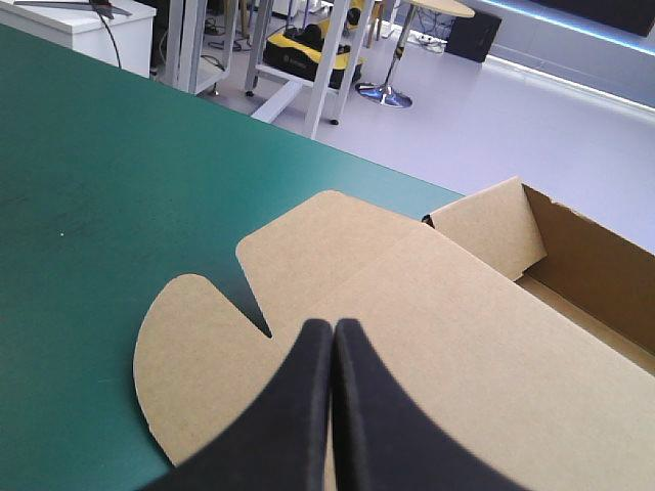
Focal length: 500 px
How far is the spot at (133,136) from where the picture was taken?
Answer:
About 665 mm.
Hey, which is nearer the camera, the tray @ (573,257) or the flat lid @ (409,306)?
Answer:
The flat lid.
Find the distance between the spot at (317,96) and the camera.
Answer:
About 1698 mm.
